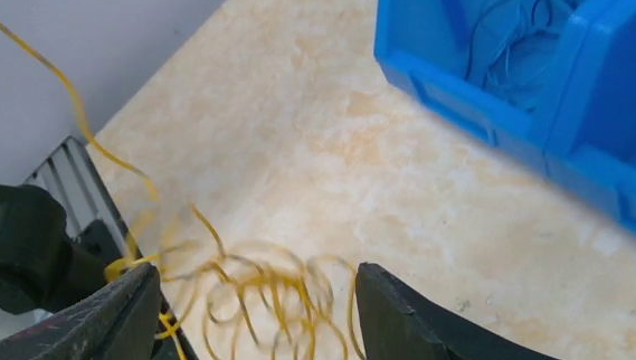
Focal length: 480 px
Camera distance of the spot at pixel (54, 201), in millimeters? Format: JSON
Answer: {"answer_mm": 373}
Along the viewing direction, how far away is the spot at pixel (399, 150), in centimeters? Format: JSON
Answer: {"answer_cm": 38.5}
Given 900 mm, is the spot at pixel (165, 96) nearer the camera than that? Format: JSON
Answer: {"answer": true}
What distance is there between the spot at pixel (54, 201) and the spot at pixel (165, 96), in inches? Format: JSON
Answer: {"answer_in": 10.1}
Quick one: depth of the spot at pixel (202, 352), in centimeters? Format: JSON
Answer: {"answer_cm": 36.6}
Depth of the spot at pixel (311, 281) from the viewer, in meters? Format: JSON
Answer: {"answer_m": 0.357}
